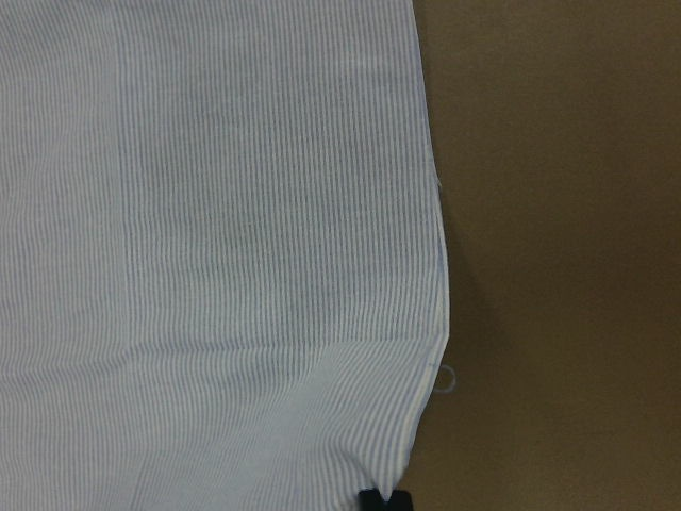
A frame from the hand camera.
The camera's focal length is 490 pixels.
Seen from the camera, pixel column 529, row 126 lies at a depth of 8.7 inches.
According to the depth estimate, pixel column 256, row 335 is 9.2 inches from the camera.
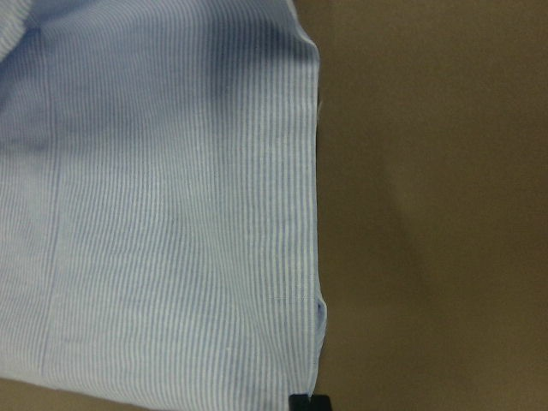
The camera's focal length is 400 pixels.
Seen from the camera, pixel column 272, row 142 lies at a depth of 7.4 inches.
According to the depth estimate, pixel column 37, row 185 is 9.1 inches from the camera.
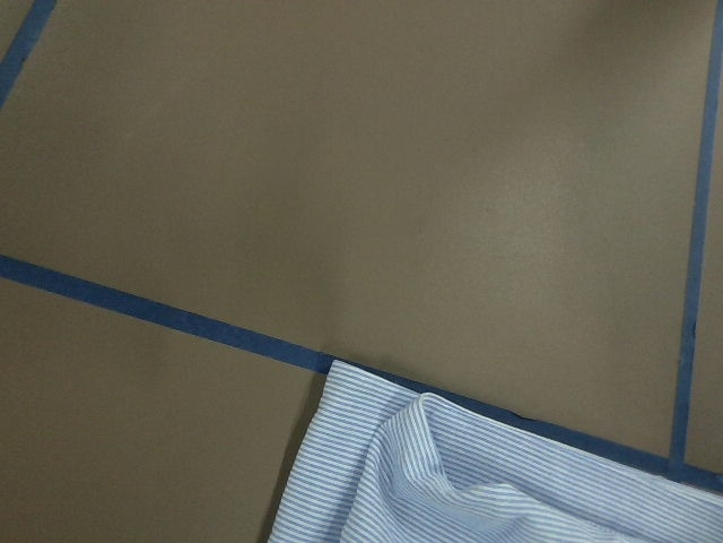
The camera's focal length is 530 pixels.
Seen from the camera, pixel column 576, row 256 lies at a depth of 11.7 inches.
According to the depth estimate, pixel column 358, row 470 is 9.5 inches from the camera.
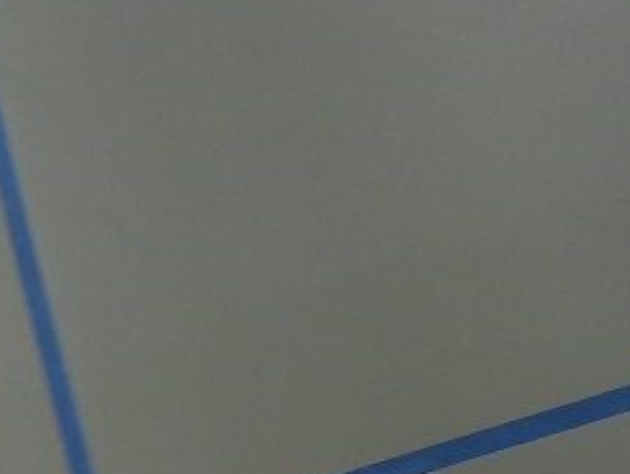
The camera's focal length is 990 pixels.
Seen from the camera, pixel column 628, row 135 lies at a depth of 16.8 inches.
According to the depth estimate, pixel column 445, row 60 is 17.5 inches from the camera.
